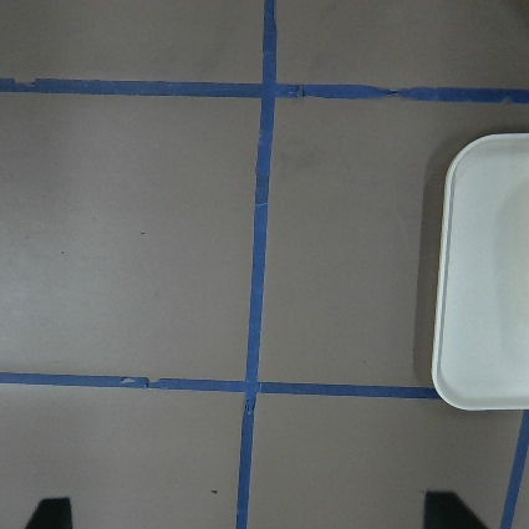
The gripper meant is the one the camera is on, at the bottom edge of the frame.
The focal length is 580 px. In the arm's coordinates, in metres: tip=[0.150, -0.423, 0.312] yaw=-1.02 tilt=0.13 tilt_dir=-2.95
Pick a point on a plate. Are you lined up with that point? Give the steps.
Plate: at (496, 360)
Spot straight below the gripper: (234, 288)
Offset right in the image ≈ 0.217 m
Offset up in the image ≈ -0.063 m
Image right, in the arm's axes = (cos(yaw), sin(yaw)) = (cos(-1.02), sin(-1.02)) = (0.523, -0.852)
Image up, in the arm's axes = (-sin(yaw), cos(yaw)) = (0.852, 0.523)
Move = offset right × image right + offset up × image up = 0.217 × (0.523, -0.852) + (-0.063) × (0.852, 0.523) = (0.060, -0.218) m
New position = tip + move = (0.150, -0.423) + (0.060, -0.218) = (0.210, -0.641) m
Distance to move = √(0.060² + (-0.218)²) = 0.226 m
Lined up (within 0.02 m)? 0.226 ≥ 0.02, so no
